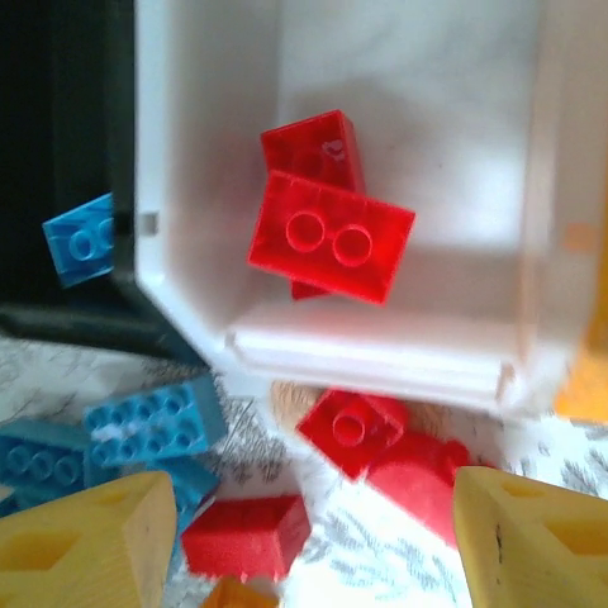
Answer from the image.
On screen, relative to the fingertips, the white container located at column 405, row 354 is higher.
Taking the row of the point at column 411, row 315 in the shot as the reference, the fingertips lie below it.
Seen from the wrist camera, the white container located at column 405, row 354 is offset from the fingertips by 3.0 cm right.
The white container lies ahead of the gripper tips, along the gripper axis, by 6.6 cm.
